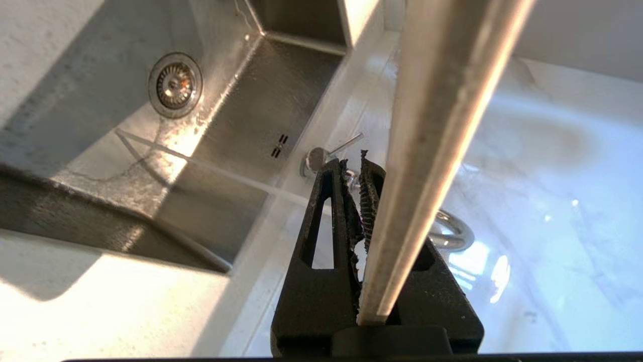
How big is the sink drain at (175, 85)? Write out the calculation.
Physical span ≈ 11.4 cm
Edge pixels: (175, 53), (175, 117)
Span in the image = 117 − 53 = 64 px
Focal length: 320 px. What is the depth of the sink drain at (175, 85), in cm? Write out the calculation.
Depth = focal length × physical span / span in the image = 320 × 11.4 / 64 = 57.0 cm
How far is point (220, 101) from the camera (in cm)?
68.3
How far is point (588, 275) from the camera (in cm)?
54.3
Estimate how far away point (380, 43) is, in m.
0.780
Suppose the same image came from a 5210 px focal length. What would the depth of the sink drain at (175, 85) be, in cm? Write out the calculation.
Depth = focal length × physical span / span in the image = 5210 × 11.4 / 64 = 928.0 cm
